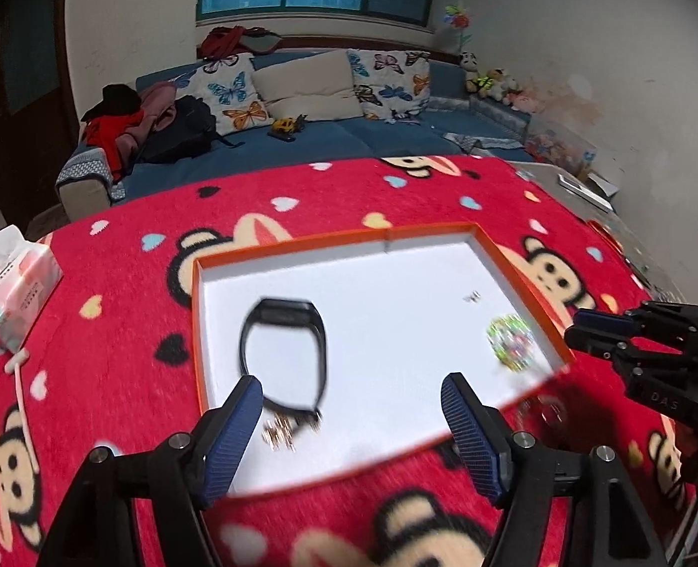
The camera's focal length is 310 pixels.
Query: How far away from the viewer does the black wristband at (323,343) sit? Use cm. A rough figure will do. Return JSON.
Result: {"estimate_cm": 23}
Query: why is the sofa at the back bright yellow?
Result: it's not yellow, the sofa is blue.
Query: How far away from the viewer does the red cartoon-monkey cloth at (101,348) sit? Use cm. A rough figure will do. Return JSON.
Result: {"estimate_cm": 20}
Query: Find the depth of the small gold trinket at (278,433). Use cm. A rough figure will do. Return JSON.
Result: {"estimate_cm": 18}
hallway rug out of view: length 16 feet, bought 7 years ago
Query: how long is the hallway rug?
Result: the hallway rug is 16 feet long.
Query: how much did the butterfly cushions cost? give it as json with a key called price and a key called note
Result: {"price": null, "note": "can't tell the price from a photo"}
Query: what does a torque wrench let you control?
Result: how tightly a bolt is turned
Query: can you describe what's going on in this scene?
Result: a gripper is reaching over a shallow white tray with an orange rim, which holds a black wristband and a few small trinkets. the tray sits on a red cloth with cartoon monkeys and hearts. behind it there's a sofa with butterfly cushions, some piled-up clothes and a few stuffed toys.
